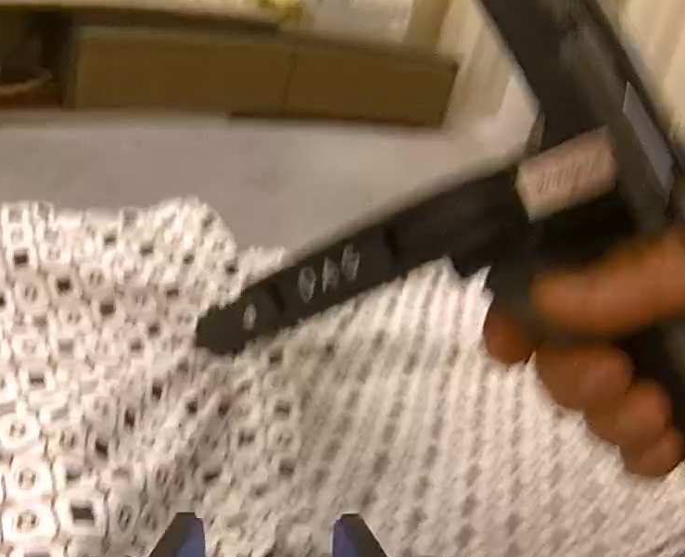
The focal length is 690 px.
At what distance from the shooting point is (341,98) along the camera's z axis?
1.897 m

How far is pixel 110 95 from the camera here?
151.5 centimetres

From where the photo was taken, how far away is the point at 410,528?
0.245 m

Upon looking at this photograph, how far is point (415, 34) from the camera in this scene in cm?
223.7

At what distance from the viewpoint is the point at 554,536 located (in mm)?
264

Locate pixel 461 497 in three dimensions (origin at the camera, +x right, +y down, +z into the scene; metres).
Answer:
(0.049, 0.087, 0.268)

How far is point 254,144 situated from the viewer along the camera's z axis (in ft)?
1.940

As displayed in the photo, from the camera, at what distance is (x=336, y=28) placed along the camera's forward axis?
1994mm

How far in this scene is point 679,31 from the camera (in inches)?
74.18

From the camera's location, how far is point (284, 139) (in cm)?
62.7
